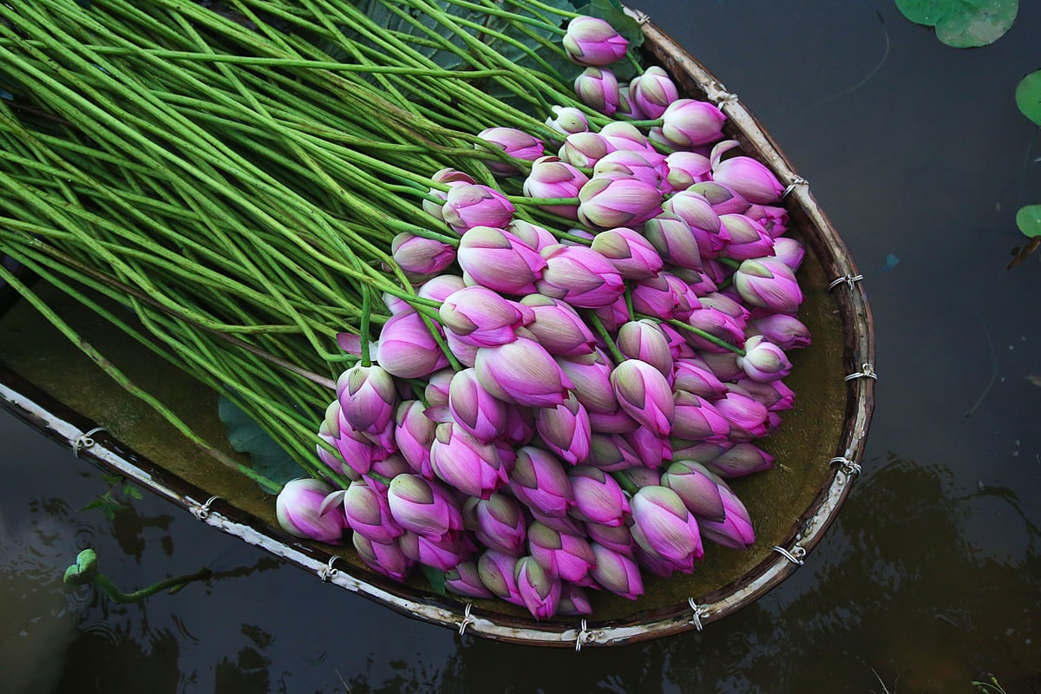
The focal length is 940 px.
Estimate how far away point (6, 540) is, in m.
1.546
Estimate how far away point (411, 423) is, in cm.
103.1
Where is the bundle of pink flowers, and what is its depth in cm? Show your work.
Position in the image: (573, 359)
Endpoints: (407, 575), (723, 118)
Size in pixels = √((723 − 407)² + (575 − 118)²) = 556 px
Physical size ≈ 65.7 cm
Distance = focal length × physical size / size in pixels = 940 × 65.7 / 556 = 111.1 cm
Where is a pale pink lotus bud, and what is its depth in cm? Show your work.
Position in the image: (521, 374)
Endpoints: (477, 358), (566, 390)
Size in pixels = √((566 − 477)² + (390 − 358)²) = 95 px
Physical size ≈ 9.6 cm
Distance = focal length × physical size / size in pixels = 940 × 9.6 / 95 = 95.0 cm
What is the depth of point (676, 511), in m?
1.095
